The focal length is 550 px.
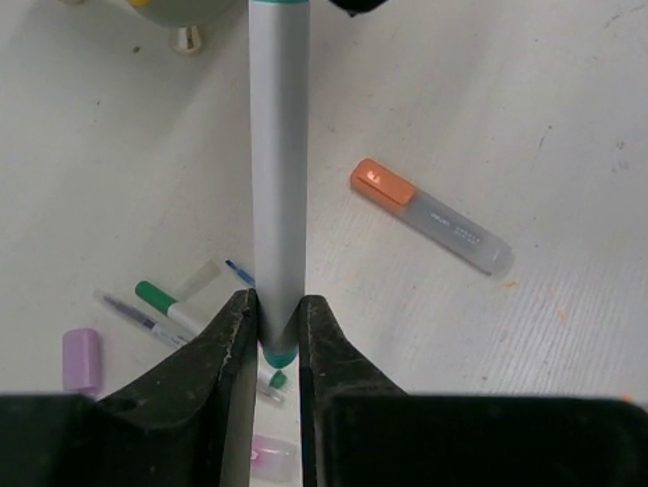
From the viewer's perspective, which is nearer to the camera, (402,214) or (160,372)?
(160,372)

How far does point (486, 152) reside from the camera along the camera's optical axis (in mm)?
395

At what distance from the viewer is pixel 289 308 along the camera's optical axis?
0.14 m

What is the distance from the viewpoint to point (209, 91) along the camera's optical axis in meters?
0.43

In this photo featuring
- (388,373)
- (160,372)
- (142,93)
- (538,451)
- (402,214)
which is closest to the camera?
(538,451)

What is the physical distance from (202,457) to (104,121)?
0.42 metres

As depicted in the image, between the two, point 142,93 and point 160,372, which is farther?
point 142,93

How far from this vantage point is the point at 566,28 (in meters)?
0.42

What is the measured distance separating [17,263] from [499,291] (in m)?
0.35

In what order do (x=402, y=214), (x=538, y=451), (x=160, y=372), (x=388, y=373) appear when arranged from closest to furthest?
(x=538, y=451), (x=160, y=372), (x=388, y=373), (x=402, y=214)

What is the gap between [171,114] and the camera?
425 mm

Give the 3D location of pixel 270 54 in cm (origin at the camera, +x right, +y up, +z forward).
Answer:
(-1.1, 3.8, 10.9)

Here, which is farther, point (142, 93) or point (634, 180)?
point (142, 93)

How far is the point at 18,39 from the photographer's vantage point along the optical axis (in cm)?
45.9

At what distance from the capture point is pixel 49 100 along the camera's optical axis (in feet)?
1.44

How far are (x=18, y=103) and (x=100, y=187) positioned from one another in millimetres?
114

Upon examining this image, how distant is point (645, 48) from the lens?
0.41 metres

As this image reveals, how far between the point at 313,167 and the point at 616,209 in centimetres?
21.0

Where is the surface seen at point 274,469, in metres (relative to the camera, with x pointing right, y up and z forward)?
(-0.031, -0.141, 0.337)

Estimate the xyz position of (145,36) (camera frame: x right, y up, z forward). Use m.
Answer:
(-0.149, 0.173, 0.449)

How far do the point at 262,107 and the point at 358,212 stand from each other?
27.6cm

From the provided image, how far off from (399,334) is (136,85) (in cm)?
28.5

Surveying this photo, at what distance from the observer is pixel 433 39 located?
1.397ft
